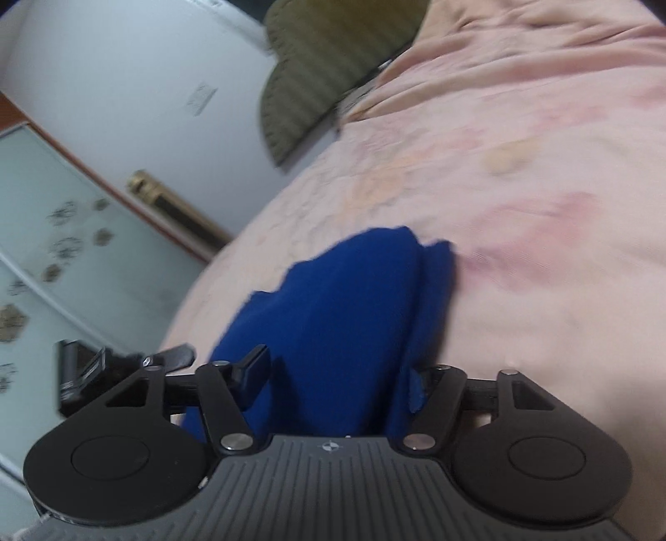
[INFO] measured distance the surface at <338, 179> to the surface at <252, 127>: 44.7 in
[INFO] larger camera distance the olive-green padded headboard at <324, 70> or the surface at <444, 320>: The olive-green padded headboard at <324, 70>
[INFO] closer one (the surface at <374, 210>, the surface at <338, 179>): The surface at <374, 210>
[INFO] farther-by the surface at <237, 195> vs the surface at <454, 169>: 51.9 in
